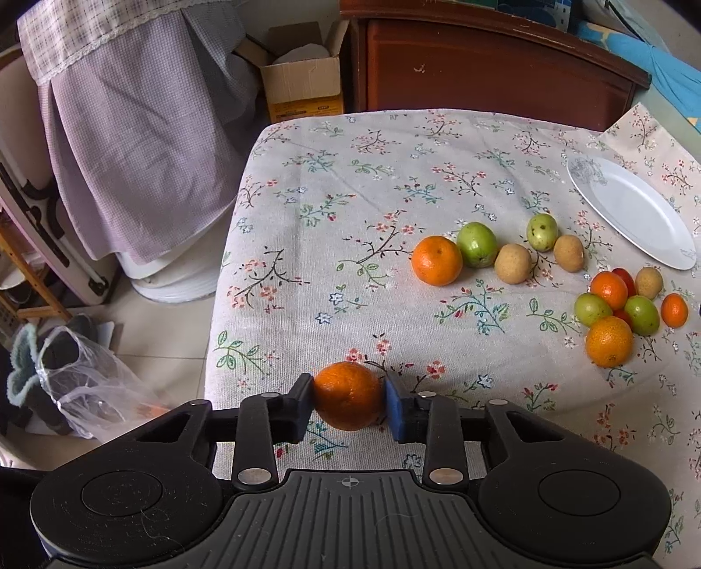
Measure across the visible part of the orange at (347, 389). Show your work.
Physical span ≈ 3.0 cm
Edges: (345, 361), (352, 431)
Span in the image = √((352 − 345)² + (431 − 361)²) = 70 px
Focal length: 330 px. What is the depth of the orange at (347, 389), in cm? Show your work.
Distance = focal length × physical span / span in the image = 330 × 3.0 / 70 = 14.1 cm
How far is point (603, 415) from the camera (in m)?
0.150
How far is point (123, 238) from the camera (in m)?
0.433
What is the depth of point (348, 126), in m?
0.357
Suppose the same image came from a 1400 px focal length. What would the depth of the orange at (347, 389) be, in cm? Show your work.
Distance = focal length × physical span / span in the image = 1400 × 3.0 / 70 = 60.0 cm
